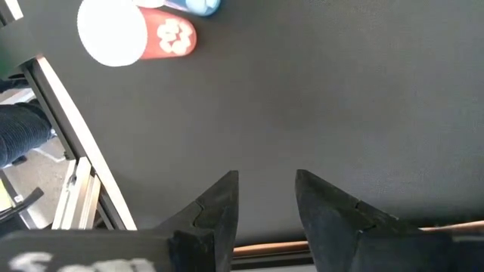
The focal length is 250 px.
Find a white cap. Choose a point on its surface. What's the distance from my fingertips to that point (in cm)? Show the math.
Where the fingertips would meet: pixel (266, 178), depth: about 10.9 cm
White cap: pixel (111, 23), depth: about 9.4 cm
Ahead = object depth - fingertip depth = 9.4 - 10.9 = -1.5 cm
Right of the fingertips: about -6.1 cm
Down from the fingertips: about -6.2 cm
Straight-line distance = sqrt(ahead^2 + right^2 + down^2) = sqrt((-1.5)^2 + (-6.1)^2 + (-6.2)^2) = 8.8 cm
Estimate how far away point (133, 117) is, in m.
0.178
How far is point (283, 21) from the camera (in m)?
0.135
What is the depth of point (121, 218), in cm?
21.6
